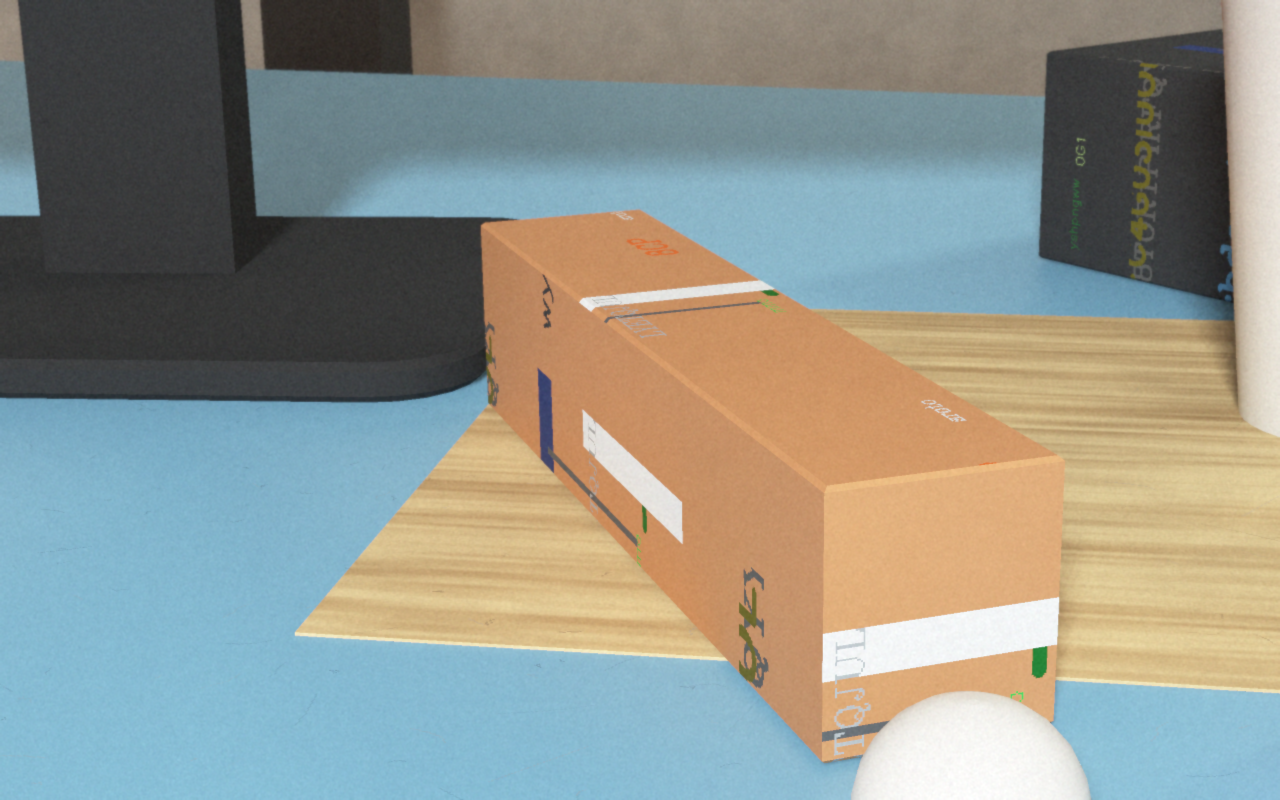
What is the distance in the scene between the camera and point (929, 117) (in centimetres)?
87.9

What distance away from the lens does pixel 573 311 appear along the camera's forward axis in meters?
0.41

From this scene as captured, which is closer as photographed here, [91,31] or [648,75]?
[91,31]

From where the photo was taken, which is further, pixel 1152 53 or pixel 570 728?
pixel 1152 53

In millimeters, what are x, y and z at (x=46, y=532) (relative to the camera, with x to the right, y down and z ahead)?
(-119, 26, 415)

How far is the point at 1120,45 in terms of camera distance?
2.021 ft

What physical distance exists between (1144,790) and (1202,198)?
301mm

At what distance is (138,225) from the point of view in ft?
1.91

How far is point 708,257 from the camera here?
1.439 feet

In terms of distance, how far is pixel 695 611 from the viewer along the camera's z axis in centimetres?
36.0

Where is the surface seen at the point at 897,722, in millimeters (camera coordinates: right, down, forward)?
(33, 41, 264)

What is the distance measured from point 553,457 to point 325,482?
0.05 m

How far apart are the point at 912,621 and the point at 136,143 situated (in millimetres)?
337

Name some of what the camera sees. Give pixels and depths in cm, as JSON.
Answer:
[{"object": "box", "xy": [778, 475], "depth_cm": 31.5}]

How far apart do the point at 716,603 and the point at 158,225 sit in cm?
28.8

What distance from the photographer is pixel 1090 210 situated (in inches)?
23.81

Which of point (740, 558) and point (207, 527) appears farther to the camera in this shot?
point (207, 527)

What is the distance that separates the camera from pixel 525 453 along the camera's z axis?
45.5cm
